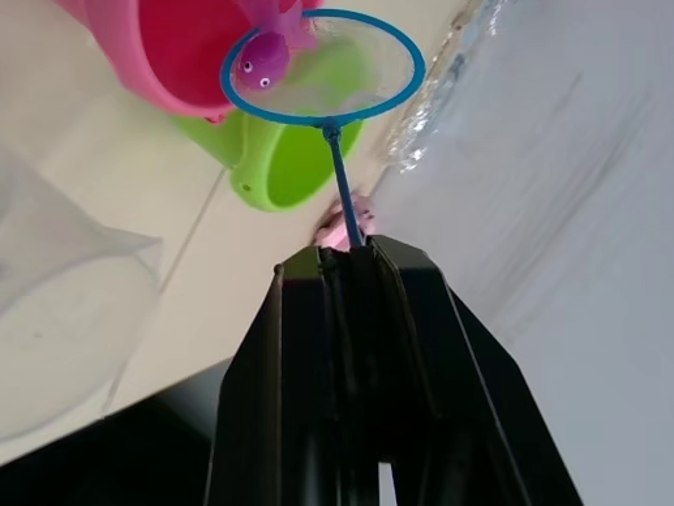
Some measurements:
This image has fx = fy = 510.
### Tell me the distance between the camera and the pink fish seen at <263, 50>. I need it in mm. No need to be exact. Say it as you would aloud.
One hundred ninety-six millimetres

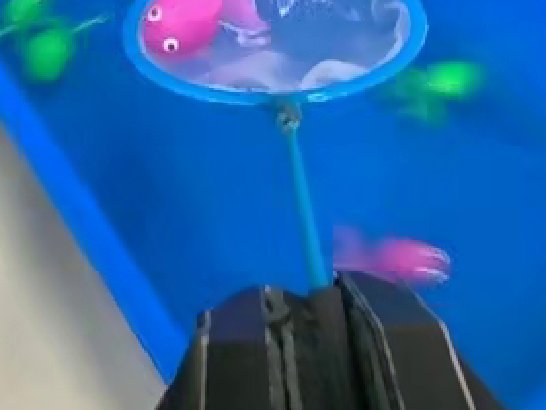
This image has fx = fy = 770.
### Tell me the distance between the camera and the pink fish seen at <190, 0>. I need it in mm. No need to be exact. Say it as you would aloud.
Two hundred sixteen millimetres

